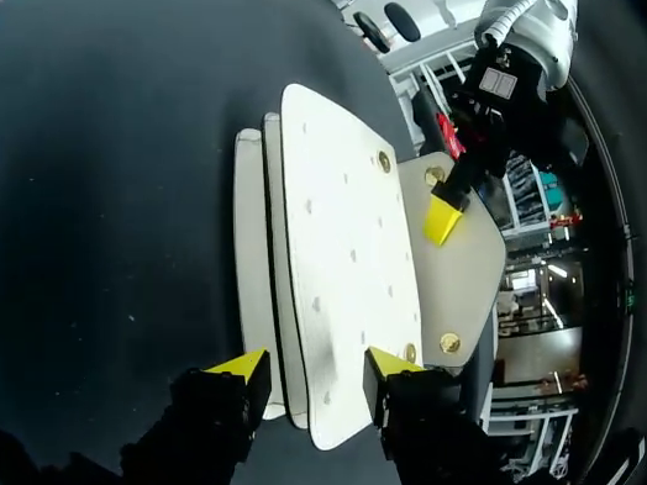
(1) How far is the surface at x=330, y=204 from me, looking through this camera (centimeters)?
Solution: It's roughly 13.7cm from the lens.
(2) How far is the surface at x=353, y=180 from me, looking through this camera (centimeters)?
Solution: It's roughly 15.8cm from the lens.
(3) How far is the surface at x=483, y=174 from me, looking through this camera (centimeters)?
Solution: It's roughly 18.2cm from the lens.
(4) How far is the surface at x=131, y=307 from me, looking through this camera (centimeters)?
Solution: It's roughly 9.8cm from the lens.
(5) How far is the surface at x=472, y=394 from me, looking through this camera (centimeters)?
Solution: It's roughly 80.6cm from the lens.
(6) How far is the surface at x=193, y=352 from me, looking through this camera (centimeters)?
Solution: It's roughly 11.7cm from the lens.
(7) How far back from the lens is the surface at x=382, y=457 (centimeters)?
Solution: About 22.3cm.
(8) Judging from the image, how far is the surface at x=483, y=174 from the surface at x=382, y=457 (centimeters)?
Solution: Approximately 31.5cm.
